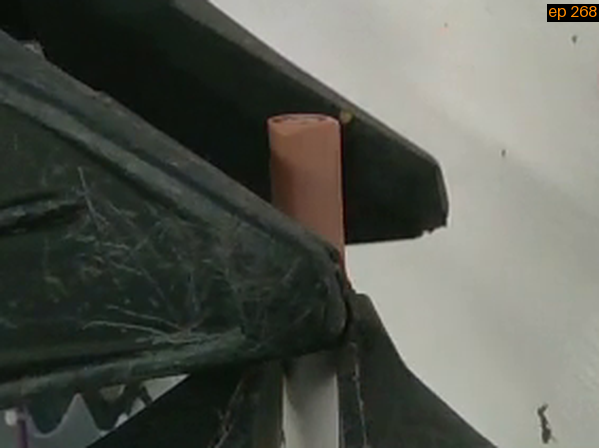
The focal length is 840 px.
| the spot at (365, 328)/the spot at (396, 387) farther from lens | The spot at (365, 328) |
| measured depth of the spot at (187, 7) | 6.2 in |
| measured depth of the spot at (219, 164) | 6.4 in |
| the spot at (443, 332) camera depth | 11.9 in |
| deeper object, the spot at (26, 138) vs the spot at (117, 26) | The spot at (117, 26) |
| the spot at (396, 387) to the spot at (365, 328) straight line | 0.9 in |
